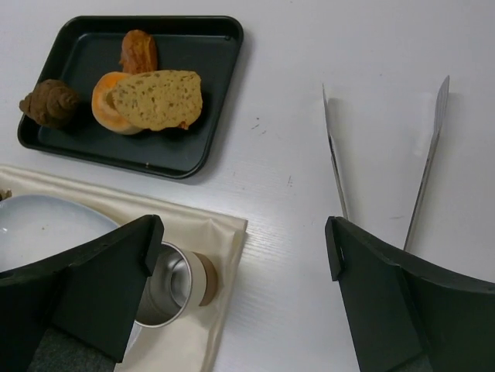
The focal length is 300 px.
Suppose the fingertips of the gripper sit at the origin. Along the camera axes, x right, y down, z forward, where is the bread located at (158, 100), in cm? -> [-11.5, -12.5, 23.4]
